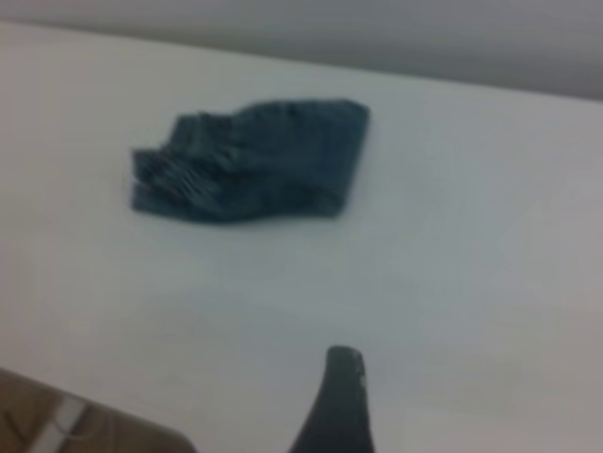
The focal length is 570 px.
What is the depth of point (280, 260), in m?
0.63
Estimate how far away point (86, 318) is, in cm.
62.2
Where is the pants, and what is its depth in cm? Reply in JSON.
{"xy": [265, 160], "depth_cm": 70.1}
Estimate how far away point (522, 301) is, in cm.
56.6
